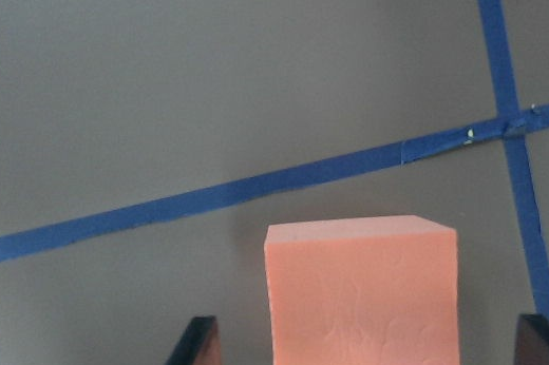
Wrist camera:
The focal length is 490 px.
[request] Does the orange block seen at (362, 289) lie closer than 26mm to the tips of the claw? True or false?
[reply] True.
